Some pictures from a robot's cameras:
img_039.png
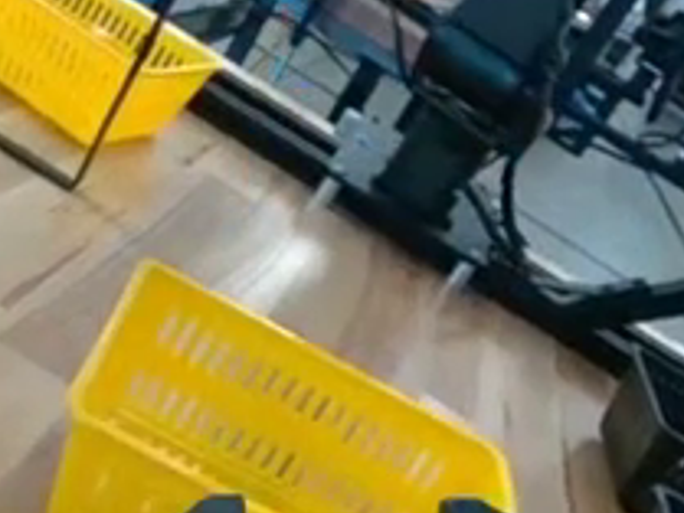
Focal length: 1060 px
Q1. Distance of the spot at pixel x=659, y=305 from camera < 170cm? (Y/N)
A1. Y

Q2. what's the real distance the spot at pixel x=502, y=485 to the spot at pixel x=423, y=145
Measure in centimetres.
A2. 41.1

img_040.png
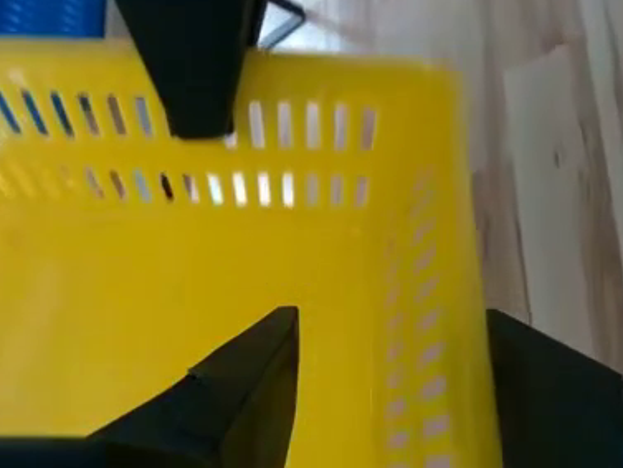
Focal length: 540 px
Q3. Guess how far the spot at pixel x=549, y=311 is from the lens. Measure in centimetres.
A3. 24.3

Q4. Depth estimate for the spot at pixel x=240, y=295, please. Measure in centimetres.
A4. 15.9

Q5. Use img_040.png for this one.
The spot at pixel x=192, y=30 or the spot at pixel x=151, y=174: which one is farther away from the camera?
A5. spot at pixel x=151, y=174

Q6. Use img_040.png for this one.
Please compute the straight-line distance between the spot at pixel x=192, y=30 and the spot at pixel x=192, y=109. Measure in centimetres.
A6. 1.8

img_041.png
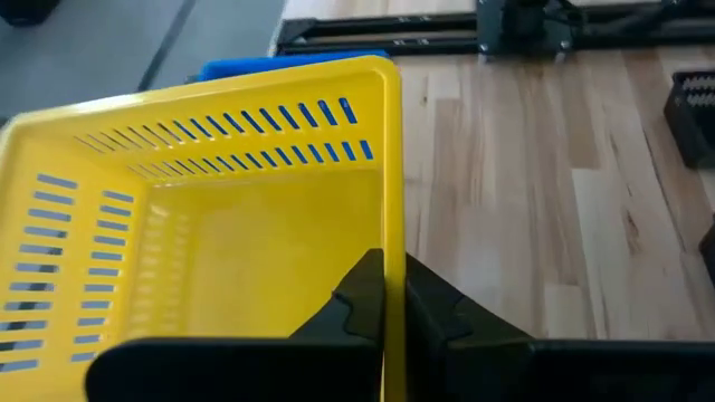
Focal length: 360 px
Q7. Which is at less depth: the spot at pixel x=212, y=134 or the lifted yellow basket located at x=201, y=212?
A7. spot at pixel x=212, y=134

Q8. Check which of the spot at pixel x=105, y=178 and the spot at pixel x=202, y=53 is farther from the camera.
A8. spot at pixel x=202, y=53

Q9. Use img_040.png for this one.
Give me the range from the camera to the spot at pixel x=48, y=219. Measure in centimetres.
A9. 17.1

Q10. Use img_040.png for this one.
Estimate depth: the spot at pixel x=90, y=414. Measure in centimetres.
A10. 15.1

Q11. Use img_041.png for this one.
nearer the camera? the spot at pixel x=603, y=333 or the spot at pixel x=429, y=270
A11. spot at pixel x=429, y=270

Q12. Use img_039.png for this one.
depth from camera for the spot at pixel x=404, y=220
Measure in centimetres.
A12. 74.7

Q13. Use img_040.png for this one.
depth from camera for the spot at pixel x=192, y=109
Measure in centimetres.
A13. 11.5

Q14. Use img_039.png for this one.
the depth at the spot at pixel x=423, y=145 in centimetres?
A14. 75.9

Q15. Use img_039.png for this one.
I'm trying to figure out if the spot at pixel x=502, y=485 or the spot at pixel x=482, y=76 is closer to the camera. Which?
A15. spot at pixel x=502, y=485

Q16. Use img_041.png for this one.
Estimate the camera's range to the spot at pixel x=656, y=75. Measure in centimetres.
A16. 49.1

